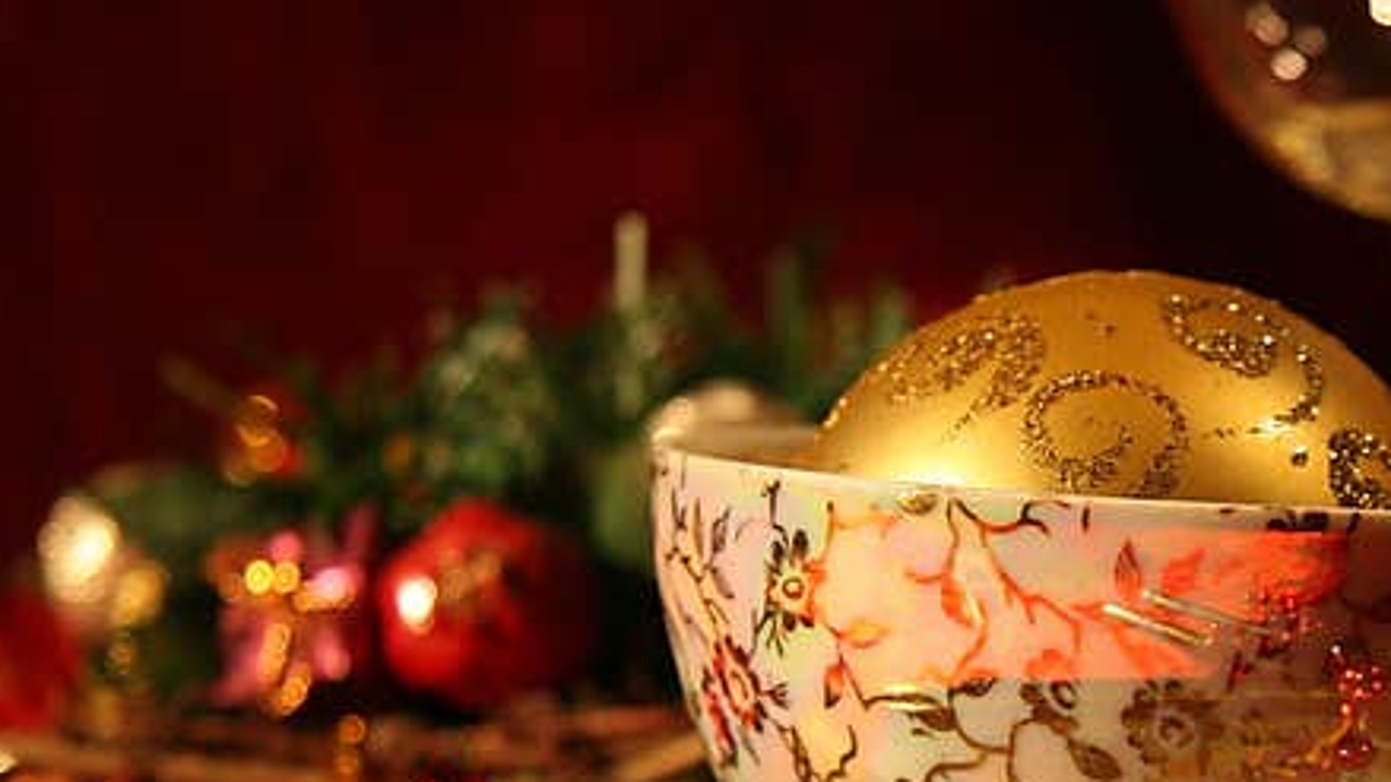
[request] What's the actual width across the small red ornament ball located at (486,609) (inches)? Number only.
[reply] 1.0
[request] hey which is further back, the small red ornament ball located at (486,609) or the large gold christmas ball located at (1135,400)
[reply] small red ornament ball
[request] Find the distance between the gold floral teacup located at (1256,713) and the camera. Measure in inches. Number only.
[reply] 18.0
